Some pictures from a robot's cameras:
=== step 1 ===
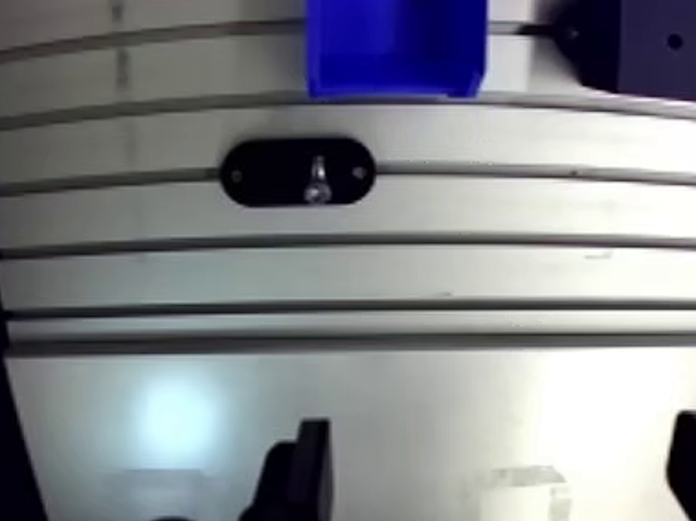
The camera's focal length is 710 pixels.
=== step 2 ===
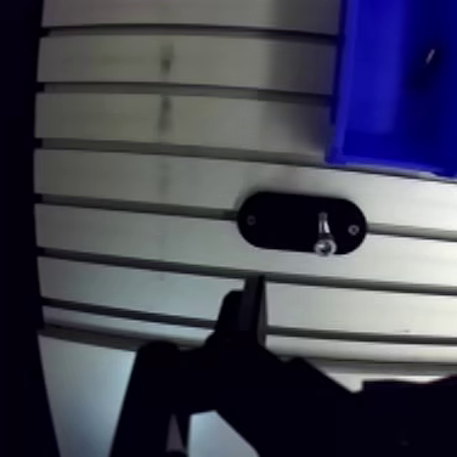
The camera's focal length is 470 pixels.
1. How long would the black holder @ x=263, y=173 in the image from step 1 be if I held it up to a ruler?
10.5 centimeters
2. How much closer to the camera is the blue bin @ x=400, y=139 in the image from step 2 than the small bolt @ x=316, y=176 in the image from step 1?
7.1 centimeters
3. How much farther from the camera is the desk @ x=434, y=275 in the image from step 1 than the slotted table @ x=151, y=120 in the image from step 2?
14.3 centimeters
